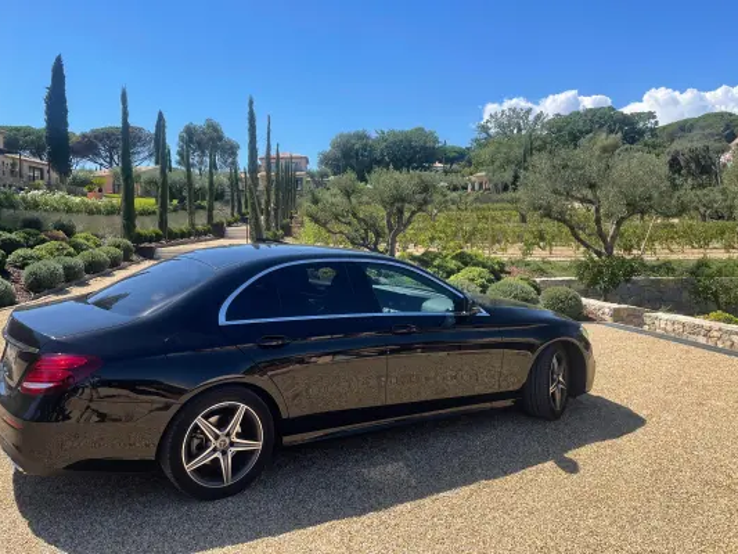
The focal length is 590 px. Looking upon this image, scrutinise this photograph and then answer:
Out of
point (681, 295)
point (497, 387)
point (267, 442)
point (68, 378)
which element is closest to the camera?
point (68, 378)

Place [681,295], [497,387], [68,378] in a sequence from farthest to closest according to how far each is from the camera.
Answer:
[681,295] → [497,387] → [68,378]

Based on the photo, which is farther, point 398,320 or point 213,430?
point 398,320

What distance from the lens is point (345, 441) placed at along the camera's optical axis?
14.4ft

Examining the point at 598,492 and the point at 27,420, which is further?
the point at 598,492

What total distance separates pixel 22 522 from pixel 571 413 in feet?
13.7

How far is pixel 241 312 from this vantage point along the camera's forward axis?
3.49 metres

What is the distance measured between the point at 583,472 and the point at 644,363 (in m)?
3.72

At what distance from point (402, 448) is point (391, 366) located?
28.1 inches

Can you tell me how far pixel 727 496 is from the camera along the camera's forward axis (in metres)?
3.68

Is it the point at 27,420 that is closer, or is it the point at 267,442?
the point at 27,420

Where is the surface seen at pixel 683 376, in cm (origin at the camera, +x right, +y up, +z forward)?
(349, -110, 658)

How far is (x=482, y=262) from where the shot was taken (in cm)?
1706

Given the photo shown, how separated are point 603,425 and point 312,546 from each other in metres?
2.93

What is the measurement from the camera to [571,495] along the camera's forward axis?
361cm

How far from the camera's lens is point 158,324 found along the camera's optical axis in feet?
10.5

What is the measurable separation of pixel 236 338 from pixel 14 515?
4.96ft

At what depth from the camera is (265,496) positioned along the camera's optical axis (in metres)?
3.44

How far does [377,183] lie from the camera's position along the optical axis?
18182mm

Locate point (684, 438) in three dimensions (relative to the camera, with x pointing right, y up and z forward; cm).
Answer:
(246, -126, 463)

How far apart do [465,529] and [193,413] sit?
1.61 metres

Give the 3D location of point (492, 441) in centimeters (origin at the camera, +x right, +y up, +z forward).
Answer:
(93, -123, 443)

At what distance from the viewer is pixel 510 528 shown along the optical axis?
3.20 metres
